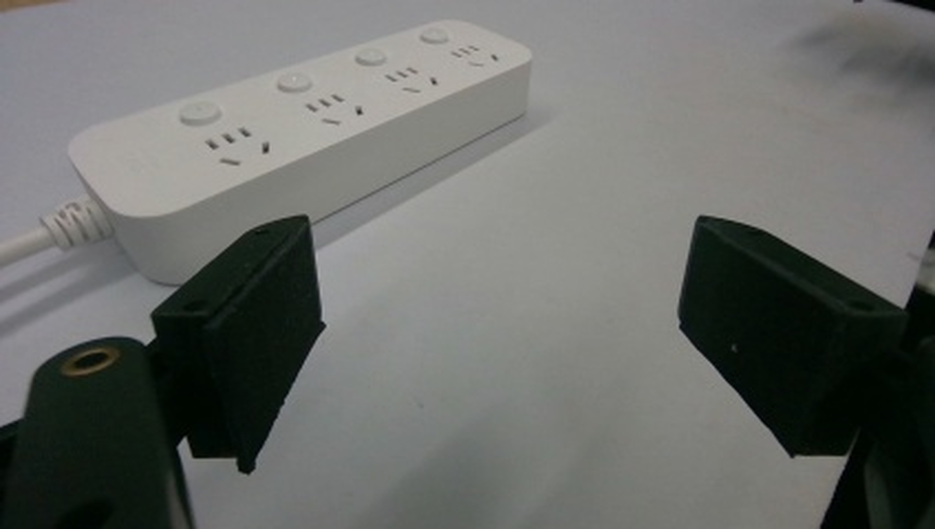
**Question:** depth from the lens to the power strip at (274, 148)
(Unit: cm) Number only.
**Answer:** 17.4

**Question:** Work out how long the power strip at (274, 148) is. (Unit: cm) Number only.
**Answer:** 19.2

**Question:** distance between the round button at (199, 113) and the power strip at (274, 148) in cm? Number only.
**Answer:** 3.8

